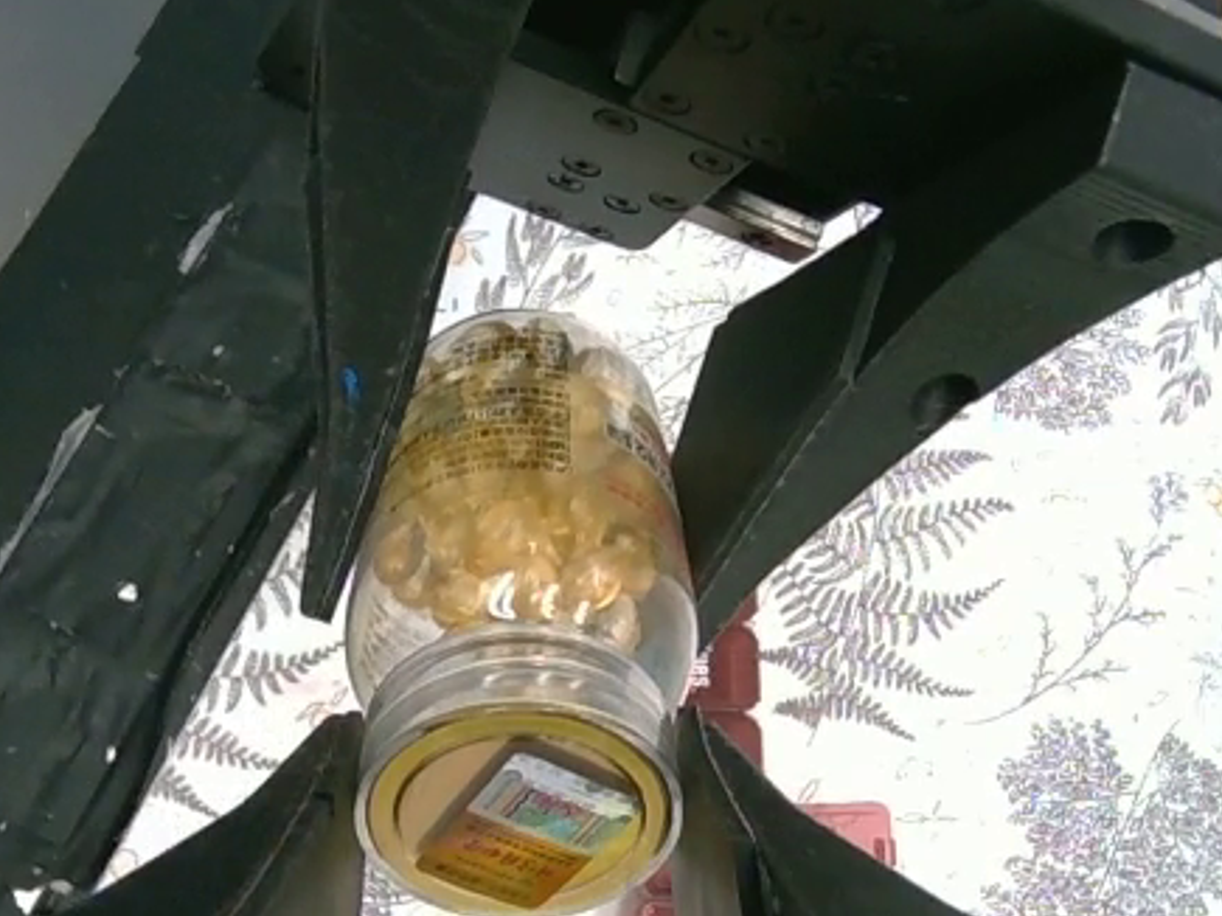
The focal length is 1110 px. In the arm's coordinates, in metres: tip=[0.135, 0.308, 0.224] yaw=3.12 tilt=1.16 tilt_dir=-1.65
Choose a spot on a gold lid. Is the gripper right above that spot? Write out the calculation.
Gold lid: pixel (419, 821)
Spot straight below the gripper: (527, 744)
Error right in the picture ≈ -0.015 m
Error up in the picture ≈ -0.011 m
Picture right, in the arm's axes = (cos(yaw), sin(yaw)) = (cos(3.12), sin(3.12)) = (-1.000, 0.022)
Picture up, in the arm's axes = (-sin(yaw), cos(yaw)) = (-0.022, -1.000)
Move = error right × picture right + error up × picture up = -0.015 × (-1.000, 0.022) + (-0.011) × (-0.022, -1.000) = (0.015, 0.011) m
New position = tip + move = (0.135, 0.308) + (0.015, 0.011) = (0.150, 0.319) m
Distance to move = √(0.015² + 0.011²) = 0.019 m
Lined up (within 0.02 m)? 0.019 < 0.02, so yes
